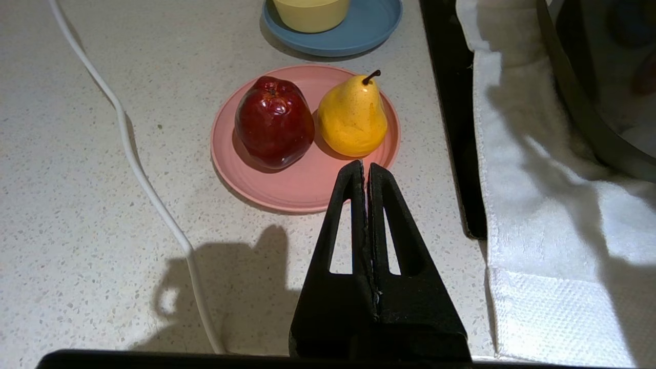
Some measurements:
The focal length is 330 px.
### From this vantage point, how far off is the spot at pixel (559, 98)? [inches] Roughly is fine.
15 inches or so.

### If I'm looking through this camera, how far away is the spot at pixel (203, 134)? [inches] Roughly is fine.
It's about 15 inches away.

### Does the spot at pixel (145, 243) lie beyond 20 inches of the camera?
Nope.

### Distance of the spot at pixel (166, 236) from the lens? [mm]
319 millimeters.

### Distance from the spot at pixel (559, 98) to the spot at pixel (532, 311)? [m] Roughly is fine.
Roughly 0.26 meters in a straight line.

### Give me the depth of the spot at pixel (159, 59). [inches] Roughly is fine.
The camera is 18 inches from the spot at pixel (159, 59).

